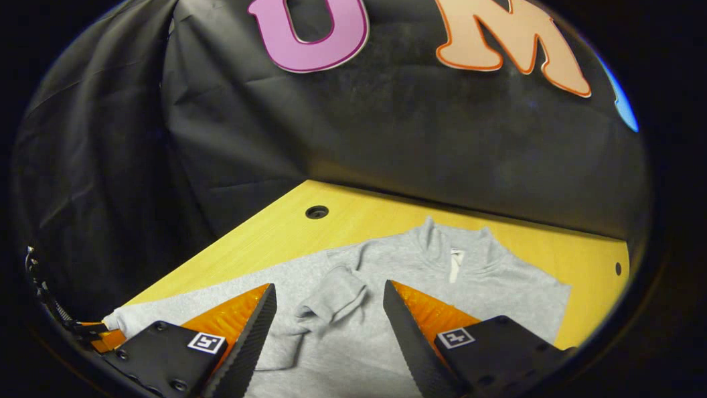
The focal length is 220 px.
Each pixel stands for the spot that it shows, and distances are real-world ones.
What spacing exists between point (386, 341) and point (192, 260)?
375 mm

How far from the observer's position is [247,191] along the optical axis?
1.946ft

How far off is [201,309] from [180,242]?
1.939 feet

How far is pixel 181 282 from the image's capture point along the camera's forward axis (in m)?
0.259

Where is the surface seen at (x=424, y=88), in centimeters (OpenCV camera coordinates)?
(13.7, -22.9, 33.6)

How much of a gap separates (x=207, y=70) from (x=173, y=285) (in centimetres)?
58.2

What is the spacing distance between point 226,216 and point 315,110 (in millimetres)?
515

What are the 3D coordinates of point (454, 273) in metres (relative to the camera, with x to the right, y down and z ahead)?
(0.160, 0.129, 0.292)

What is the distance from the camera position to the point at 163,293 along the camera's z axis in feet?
0.730

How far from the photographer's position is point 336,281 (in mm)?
270

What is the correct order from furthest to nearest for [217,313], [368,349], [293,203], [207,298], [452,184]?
1. [293,203]
2. [452,184]
3. [207,298]
4. [368,349]
5. [217,313]

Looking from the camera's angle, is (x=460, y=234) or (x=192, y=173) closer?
(x=460, y=234)

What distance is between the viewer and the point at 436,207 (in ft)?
1.535

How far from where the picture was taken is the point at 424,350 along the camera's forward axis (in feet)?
0.219

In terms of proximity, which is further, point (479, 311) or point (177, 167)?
point (177, 167)

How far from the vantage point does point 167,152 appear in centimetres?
52.6

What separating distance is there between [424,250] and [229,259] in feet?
1.122

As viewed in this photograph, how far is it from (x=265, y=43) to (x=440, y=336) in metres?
0.575

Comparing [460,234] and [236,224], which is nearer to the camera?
[460,234]

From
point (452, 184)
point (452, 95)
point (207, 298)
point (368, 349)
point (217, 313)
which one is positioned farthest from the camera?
point (452, 184)

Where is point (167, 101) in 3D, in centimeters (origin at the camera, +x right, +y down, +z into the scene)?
(-57.6, -35.9, 41.7)

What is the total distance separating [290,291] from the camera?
263 millimetres

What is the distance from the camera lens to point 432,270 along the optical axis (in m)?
0.298
